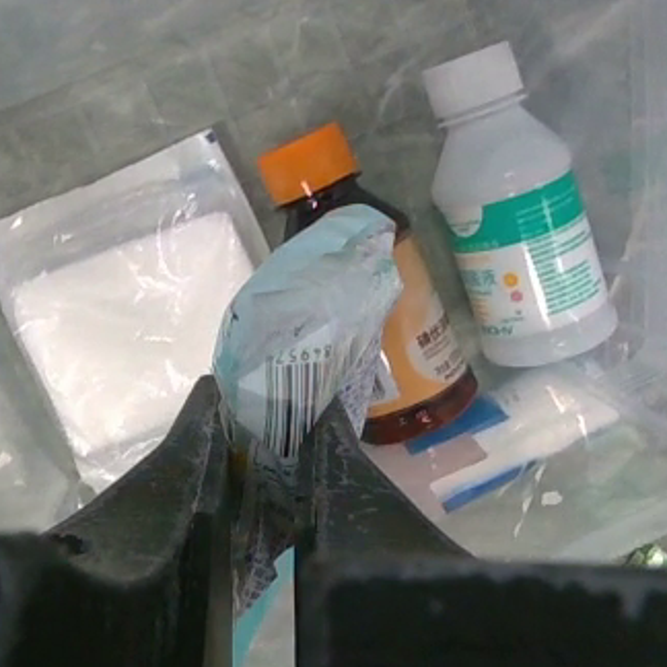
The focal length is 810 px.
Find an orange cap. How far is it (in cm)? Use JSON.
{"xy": [311, 161], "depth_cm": 24.0}
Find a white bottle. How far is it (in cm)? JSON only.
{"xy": [505, 182], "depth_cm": 24.4}
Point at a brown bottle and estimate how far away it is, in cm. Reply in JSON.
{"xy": [427, 383], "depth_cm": 24.9}
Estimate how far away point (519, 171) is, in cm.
24.4
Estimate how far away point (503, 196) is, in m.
0.24
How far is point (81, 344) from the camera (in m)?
0.26
